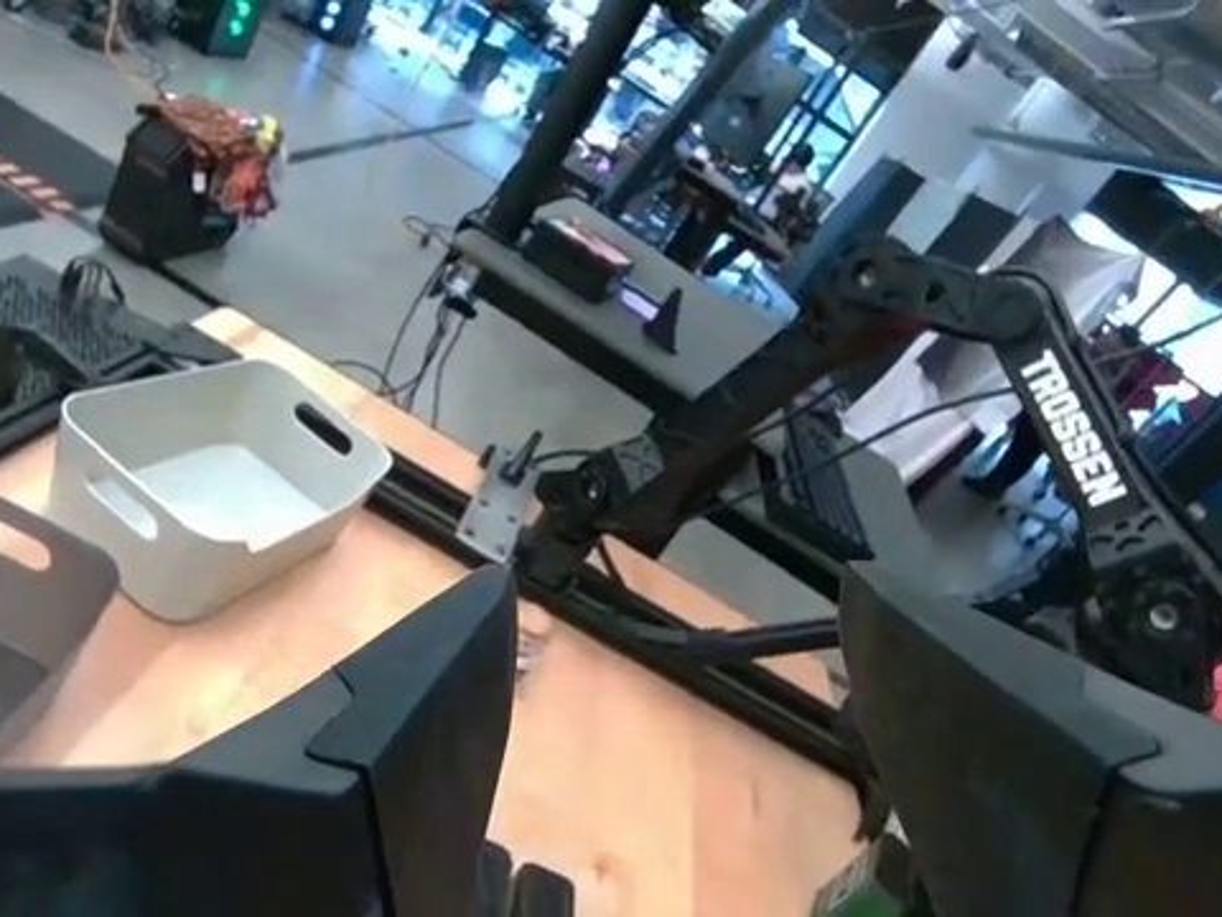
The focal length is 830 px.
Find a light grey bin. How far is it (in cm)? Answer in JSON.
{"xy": [220, 472], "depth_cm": 62.2}
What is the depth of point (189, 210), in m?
2.559
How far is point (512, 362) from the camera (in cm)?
326.8
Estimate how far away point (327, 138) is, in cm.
428.8
